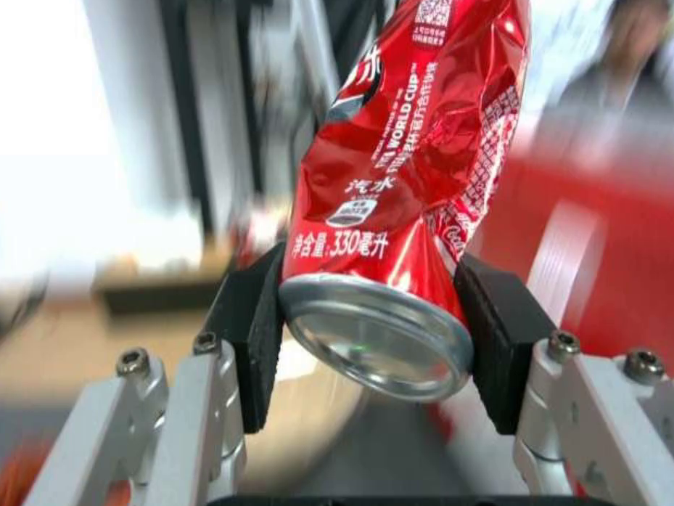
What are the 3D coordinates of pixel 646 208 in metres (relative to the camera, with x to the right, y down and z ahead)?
(0.170, -0.018, 0.193)

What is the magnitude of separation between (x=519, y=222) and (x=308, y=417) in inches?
9.57

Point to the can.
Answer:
[408,188]

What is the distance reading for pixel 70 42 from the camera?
23.80 inches

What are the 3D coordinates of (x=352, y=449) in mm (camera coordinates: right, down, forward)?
(16, 145, 346)

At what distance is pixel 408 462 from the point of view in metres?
0.332

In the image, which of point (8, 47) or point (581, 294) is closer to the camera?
point (581, 294)

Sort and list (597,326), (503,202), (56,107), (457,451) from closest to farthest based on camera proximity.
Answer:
(597,326), (503,202), (457,451), (56,107)

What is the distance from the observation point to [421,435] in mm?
351

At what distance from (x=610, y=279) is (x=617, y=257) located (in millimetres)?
12

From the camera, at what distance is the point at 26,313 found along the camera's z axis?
54.4 centimetres

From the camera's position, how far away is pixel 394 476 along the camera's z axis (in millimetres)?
324

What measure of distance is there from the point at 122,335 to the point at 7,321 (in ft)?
0.648

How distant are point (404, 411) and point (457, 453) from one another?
6.0cm

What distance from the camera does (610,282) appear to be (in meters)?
0.217

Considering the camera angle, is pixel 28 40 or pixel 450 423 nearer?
pixel 450 423

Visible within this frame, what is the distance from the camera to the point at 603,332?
22.5cm

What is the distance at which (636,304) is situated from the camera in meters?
0.206
